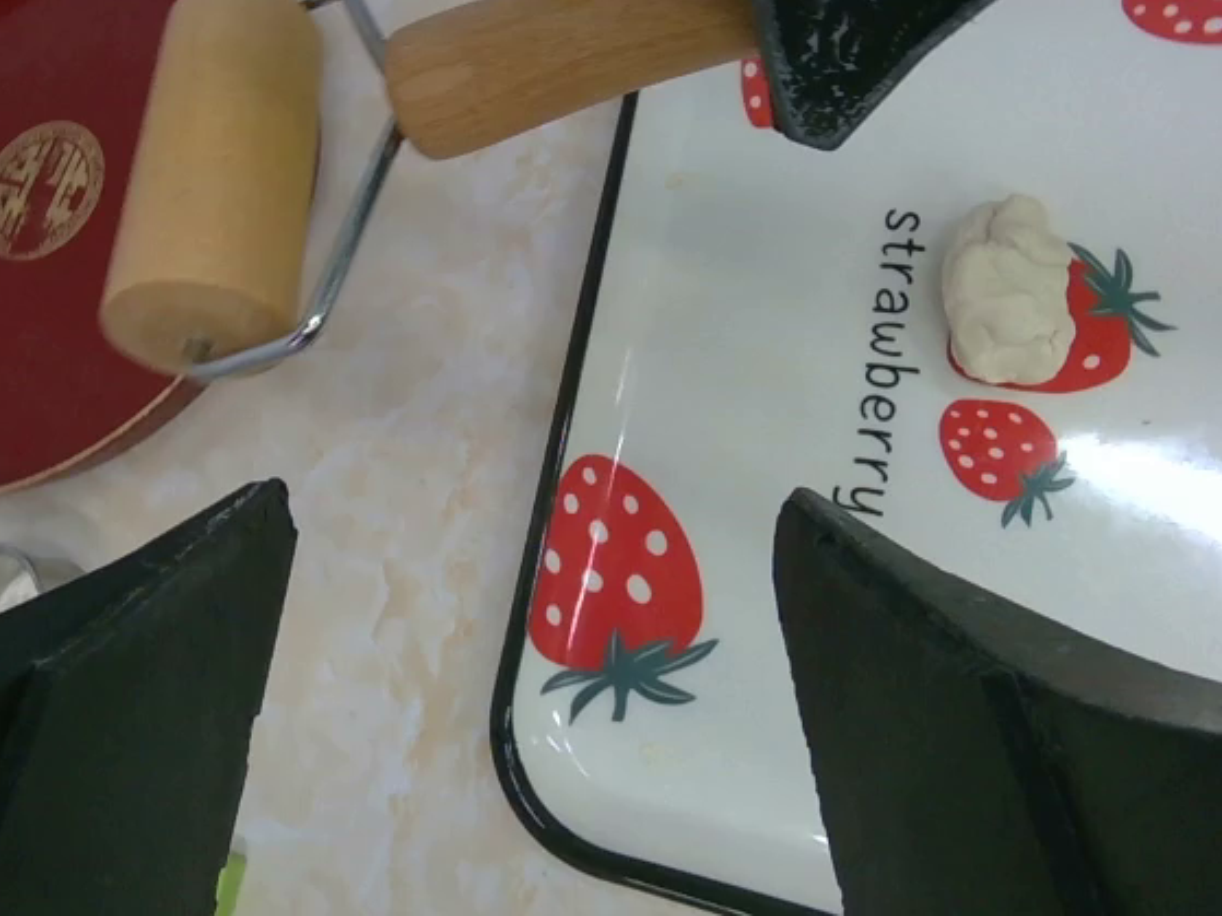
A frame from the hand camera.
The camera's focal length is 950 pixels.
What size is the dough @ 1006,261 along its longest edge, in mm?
56 mm
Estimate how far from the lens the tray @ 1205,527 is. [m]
0.276 m
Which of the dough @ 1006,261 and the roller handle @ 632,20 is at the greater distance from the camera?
the dough
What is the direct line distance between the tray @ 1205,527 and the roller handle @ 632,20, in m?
0.234 m
